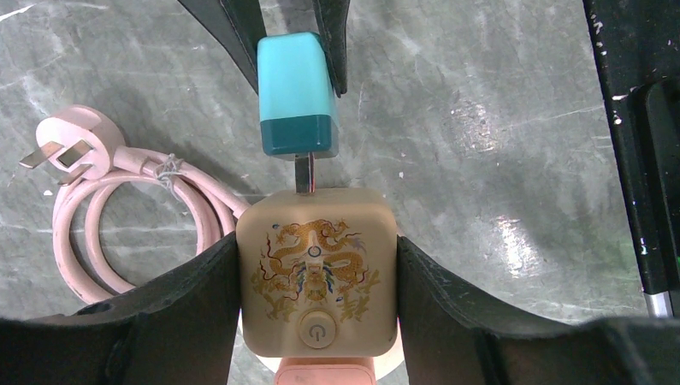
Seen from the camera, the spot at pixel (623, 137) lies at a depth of twenty centimetres.
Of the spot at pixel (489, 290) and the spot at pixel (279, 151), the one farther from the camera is the spot at pixel (489, 290).
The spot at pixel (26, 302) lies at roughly twenty-three centimetres from the camera.
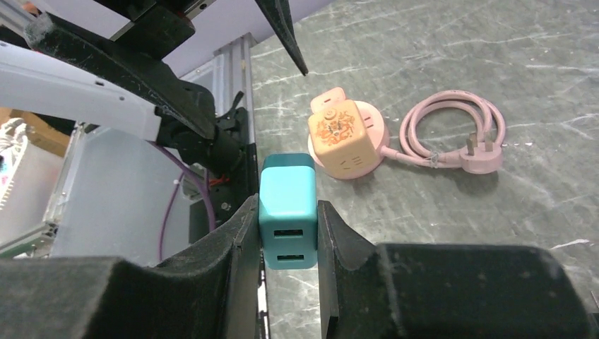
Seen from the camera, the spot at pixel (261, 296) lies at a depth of thirty-seven centimetres.
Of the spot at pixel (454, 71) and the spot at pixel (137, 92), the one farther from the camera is the spot at pixel (454, 71).
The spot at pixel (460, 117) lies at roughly thirty-six centimetres from the camera.
